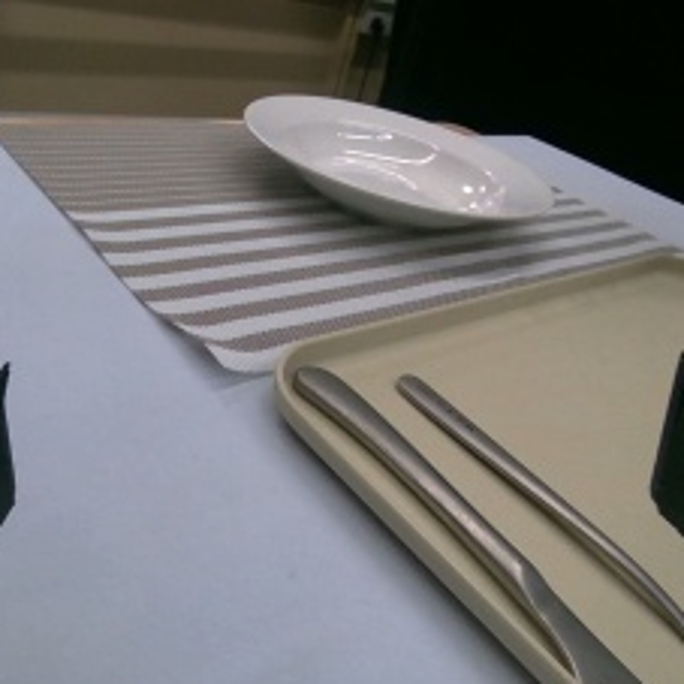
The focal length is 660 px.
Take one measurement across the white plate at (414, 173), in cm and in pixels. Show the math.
Actual size ≈ 19.0 cm
Opposite edges: (248, 124), (539, 212)
Size in the image = sqrt((539 - 248)^2 + (212 - 124)^2) = 304 px
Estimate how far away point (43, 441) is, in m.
0.206
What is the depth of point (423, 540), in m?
0.187
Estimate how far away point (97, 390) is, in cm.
23.1
